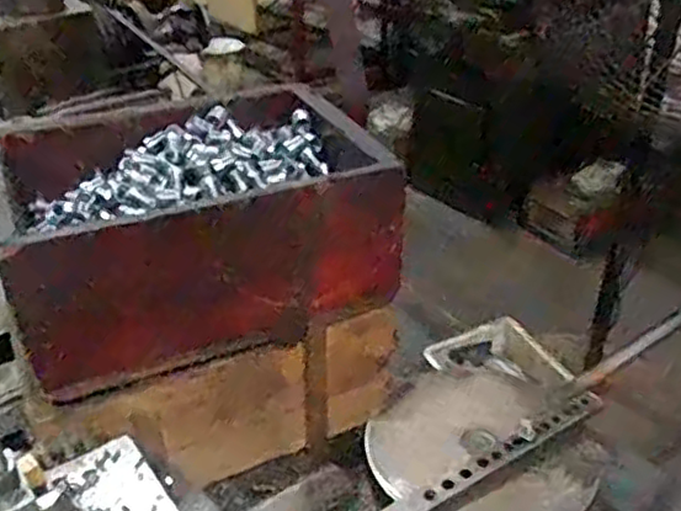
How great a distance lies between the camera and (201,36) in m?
1.436

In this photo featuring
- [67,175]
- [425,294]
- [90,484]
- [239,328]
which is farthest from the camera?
[425,294]

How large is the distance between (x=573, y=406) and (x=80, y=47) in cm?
101.5

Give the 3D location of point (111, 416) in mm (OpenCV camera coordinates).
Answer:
(-203, 143, 667)

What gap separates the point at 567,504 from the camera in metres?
0.581

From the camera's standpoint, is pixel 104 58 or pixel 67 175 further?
pixel 104 58

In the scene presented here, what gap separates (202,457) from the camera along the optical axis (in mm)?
744

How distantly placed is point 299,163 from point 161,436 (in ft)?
0.986

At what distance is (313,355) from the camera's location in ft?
2.438

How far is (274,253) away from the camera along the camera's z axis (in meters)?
0.676

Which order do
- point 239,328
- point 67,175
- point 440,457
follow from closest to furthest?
1. point 440,457
2. point 239,328
3. point 67,175

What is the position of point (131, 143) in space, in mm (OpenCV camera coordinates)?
(-217, -116, 781)

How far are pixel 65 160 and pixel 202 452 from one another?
0.332 m

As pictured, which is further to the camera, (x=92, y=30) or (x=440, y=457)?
(x=92, y=30)

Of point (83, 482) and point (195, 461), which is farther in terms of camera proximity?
point (195, 461)

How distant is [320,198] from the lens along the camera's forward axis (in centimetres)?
64.9

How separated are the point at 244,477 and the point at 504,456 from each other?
0.300 meters

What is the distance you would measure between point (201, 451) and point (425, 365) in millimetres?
289

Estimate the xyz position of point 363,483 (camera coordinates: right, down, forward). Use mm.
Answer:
(19, 188, 623)

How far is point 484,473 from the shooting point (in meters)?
0.584

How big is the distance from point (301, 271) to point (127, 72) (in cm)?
79.2

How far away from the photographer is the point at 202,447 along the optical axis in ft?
2.419

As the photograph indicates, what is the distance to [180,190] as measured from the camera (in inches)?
28.05
